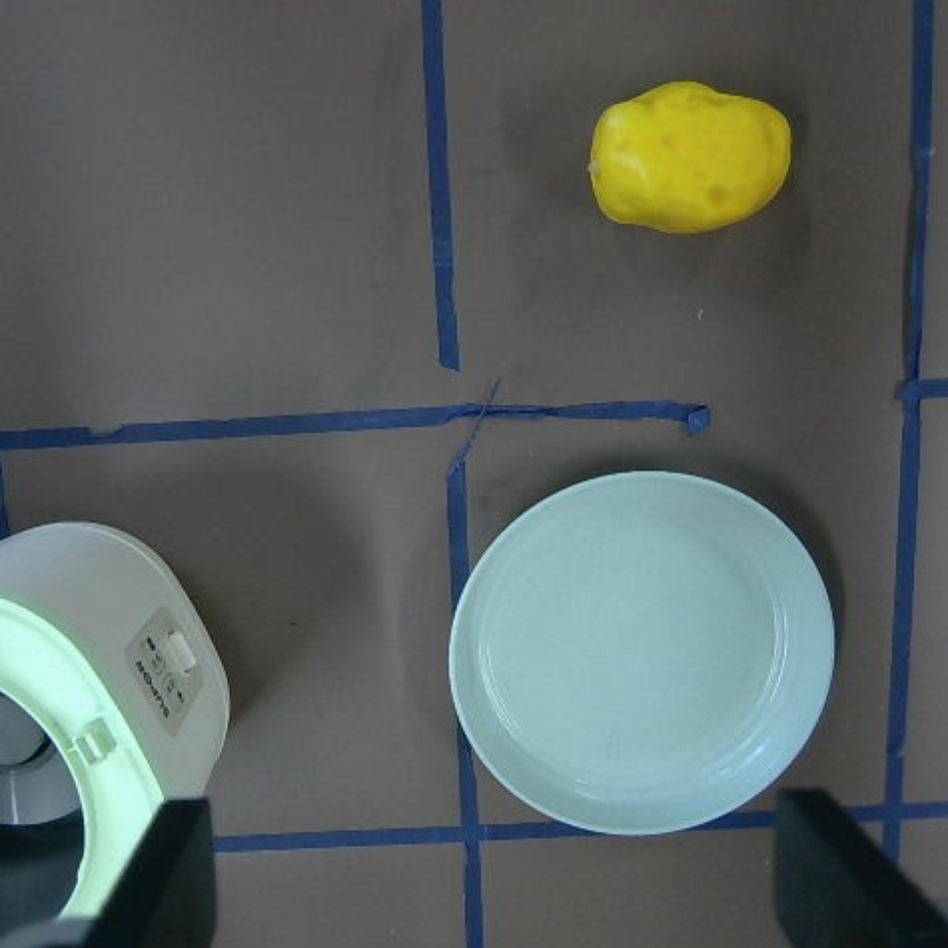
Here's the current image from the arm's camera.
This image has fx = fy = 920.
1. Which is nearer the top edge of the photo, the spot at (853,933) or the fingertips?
the fingertips
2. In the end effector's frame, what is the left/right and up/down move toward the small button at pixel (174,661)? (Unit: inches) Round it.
5 in left / 2 in down
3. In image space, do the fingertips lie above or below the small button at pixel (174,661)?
below
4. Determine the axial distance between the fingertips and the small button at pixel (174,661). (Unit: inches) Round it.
10 in
